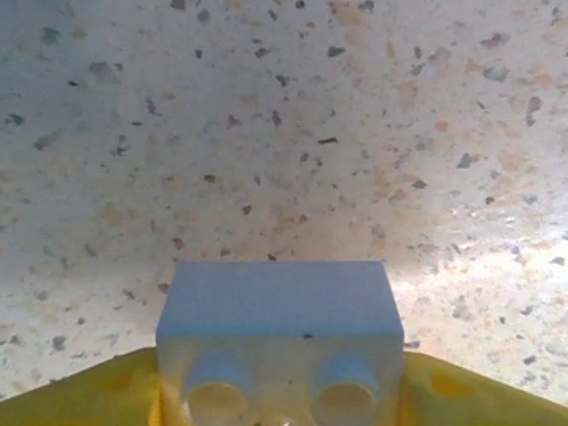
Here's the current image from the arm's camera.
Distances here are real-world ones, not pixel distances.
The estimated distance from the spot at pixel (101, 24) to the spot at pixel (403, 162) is 5.5cm.
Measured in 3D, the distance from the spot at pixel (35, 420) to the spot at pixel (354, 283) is 4.7cm.
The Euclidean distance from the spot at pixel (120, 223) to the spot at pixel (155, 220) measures 0.6cm.
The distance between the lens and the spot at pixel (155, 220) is 11.0cm.
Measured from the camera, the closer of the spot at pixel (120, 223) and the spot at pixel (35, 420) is the spot at pixel (35, 420).
